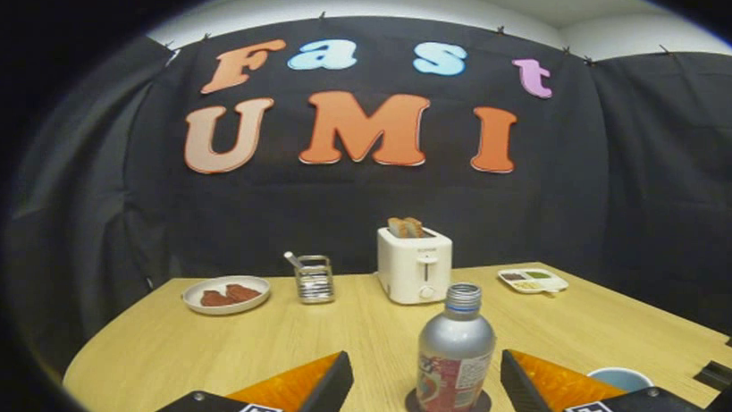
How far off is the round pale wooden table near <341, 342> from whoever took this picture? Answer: ~30.9 cm.
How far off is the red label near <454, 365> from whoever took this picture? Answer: ~13.5 cm.
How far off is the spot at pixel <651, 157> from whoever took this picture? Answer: ~50.1 cm.
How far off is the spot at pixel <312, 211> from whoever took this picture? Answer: ~65.5 cm.
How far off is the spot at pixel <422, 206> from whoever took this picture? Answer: ~66.2 cm.
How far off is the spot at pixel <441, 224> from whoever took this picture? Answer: ~66.5 cm.
